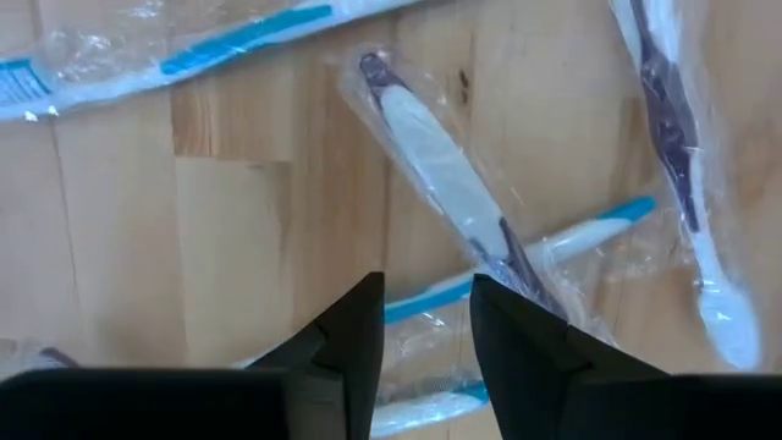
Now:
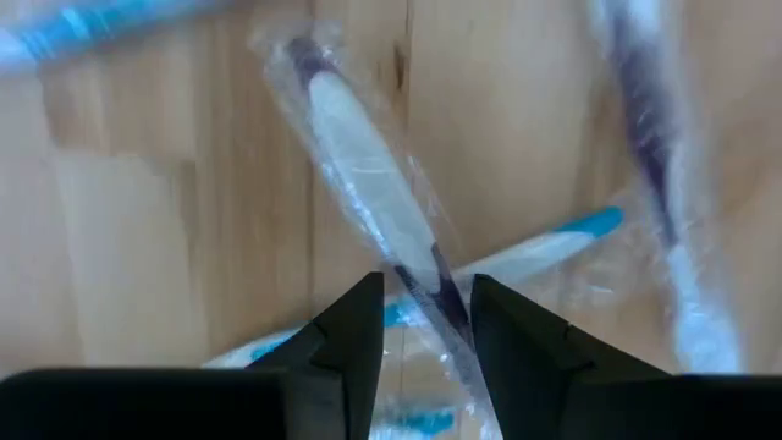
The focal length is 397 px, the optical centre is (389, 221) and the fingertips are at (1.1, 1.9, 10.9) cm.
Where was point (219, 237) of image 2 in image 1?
[308, 230]
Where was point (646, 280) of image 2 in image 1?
[675, 259]
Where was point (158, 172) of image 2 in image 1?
[259, 174]
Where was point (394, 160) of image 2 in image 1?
[463, 157]
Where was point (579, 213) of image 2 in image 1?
[617, 202]
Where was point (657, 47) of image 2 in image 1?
[679, 64]
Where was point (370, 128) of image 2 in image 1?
[440, 132]
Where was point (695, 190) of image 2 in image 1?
[714, 184]
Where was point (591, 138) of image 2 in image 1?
[626, 140]
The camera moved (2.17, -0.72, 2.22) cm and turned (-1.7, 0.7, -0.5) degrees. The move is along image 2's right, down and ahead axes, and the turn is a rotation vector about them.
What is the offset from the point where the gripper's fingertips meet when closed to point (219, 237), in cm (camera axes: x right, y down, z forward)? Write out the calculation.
Same point in image 1: (308, 230)
Lens distortion: small
With the camera's turn undone = (308, 230) rotated by (1.7, -0.7, 0.5) degrees = (303, 217)
Parallax in x = 303 - 219 = 84 px
Pixels from centre = 303 - 389 = -86 px
Depth = (focal length * move right - pixels from centre * move ahead) / parallax = (397 * 2.17 - (-86) * 2.22) / 84 = (861.49 - (-190.92)) / 84 = 1052.41 / 84 = 12.5 cm
Right of the camera = (x - centre x) * depth / focal length = (219 - 389) * 12.5 / 397 = -5.4 cm
Down from the camera = (y - centre y) * depth / focal length = (237 - 221) * 12.5 / 397 = 0.5 cm
From the fingertips = (right, down, depth) - fingertips = (-5.4, 0.5, 12.5) - (1.1, 1.9, 10.9) = (-6.5, -1.4, 1.6) cm
Would closing now pinch that exact spot? no
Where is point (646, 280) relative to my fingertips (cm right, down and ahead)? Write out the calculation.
Same point in image 1: (675, 259)
Lens distortion: small
With the camera's turn undone = (675, 259) rotated by (1.7, -0.7, 0.5) degrees = (667, 249)
Parallax in y = 249 - 280 = -31 px
Pixels from centre = 249 - 221 = 28 px
Depth = (focal length * move down - pixels from centre * move ahead) / parallax = (397 * (-0.72) - 28 * 2.22) / (-31) = (-285.84 - 62.16) / (-31) = -348 / (-31) = 11.2 cm
Right of the camera = (x - centre x) * depth / focal length = (646 - 389) * 11.2 / 397 = 7.3 cm
Down from the camera = (y - centre y) * depth / focal length = (280 - 221) * 11.2 / 397 = 1.7 cm
From the fingertips = (right, down, depth) - fingertips = (7.3, 1.7, 11.2) - (1.1, 1.9, 10.9) = (6.2, -0.2, 0.3) cm
Would closing now pinch that exact spot? no
